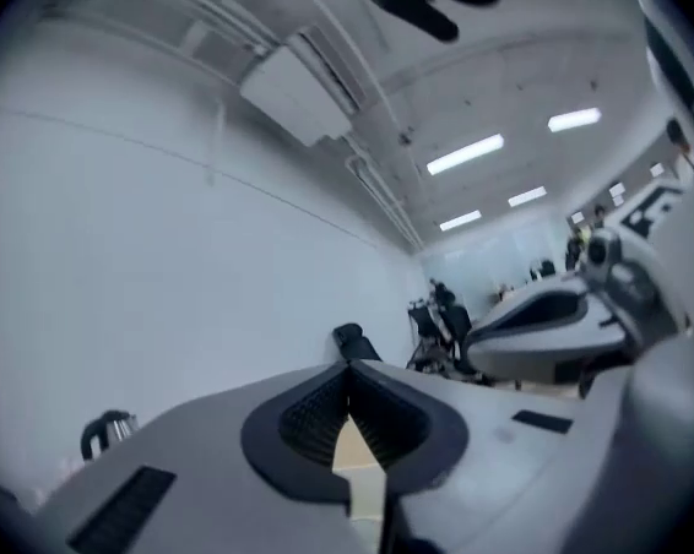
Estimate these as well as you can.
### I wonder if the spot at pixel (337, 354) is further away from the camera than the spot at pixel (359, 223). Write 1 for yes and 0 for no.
0

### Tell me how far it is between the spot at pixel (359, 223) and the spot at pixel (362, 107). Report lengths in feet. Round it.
Approximately 5ft.

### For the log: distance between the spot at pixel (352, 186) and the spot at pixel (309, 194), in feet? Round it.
Approximately 5ft.

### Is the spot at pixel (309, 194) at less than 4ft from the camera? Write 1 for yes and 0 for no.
0

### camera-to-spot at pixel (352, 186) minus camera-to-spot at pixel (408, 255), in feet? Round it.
Approximately -8ft.

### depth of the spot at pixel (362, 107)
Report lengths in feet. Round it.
Approximately 4ft.

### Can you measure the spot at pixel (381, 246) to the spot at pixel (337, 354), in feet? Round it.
Approximately 8ft.

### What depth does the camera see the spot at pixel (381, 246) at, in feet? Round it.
Approximately 11ft.

